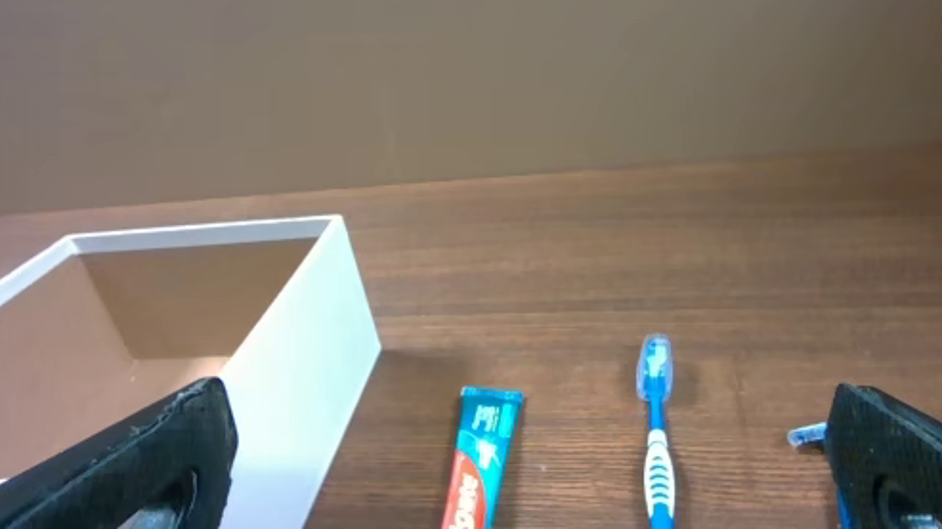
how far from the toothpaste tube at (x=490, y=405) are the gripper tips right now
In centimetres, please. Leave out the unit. 25.8
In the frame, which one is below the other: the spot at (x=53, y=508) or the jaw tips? The spot at (x=53, y=508)
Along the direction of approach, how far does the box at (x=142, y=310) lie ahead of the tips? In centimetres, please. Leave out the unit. 25.5
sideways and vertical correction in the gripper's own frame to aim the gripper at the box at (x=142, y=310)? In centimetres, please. left 26.4; down 17.0
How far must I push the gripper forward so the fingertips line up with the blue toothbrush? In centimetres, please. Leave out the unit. 20.3
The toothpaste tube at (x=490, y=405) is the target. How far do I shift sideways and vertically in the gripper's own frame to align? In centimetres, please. left 3.2; down 17.8
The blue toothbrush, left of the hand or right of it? right
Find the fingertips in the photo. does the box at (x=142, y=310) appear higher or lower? Higher
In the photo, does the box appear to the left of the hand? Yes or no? Yes
